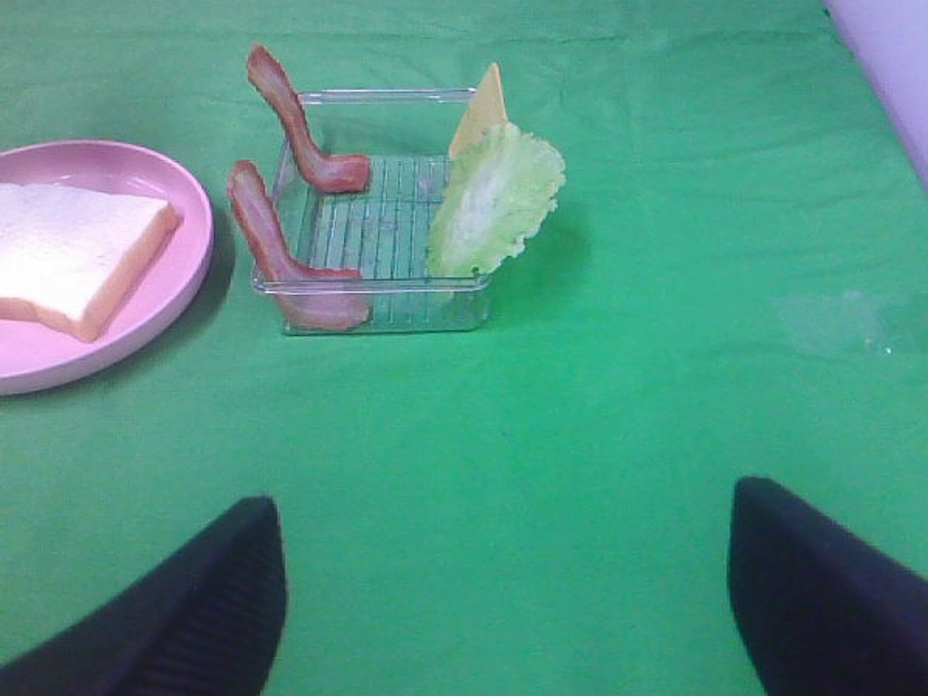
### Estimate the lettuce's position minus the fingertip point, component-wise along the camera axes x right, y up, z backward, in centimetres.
(0.5, 12.2, -33.0)

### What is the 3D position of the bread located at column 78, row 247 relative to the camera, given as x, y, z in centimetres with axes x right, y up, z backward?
(-24.3, 5.3, -45.5)

